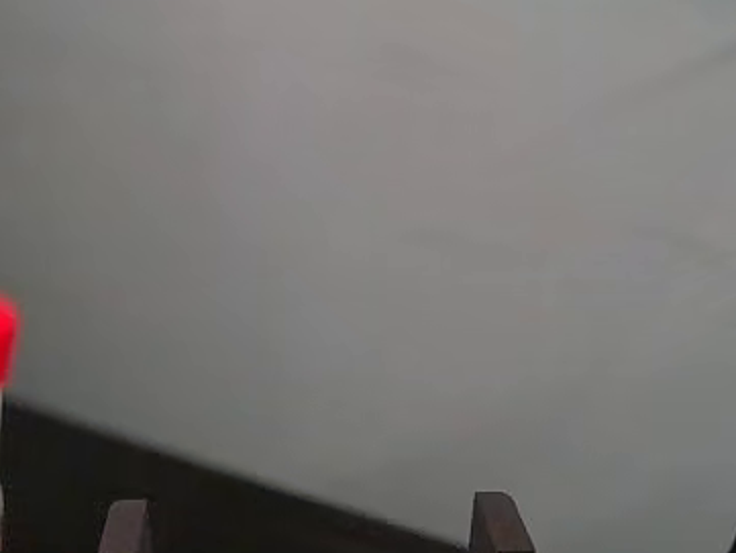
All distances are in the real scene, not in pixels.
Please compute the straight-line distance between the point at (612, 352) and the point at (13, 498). About 0.580 m apart.
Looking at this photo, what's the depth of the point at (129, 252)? Around 0.790 m.
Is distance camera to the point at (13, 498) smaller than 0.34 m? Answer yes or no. no
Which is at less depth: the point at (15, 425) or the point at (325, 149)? Should be the point at (15, 425).
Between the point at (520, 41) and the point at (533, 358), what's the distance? Just about 0.303 m.
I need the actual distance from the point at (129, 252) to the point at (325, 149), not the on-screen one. roughly 0.223 m
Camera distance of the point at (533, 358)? Depth: 0.819 m.
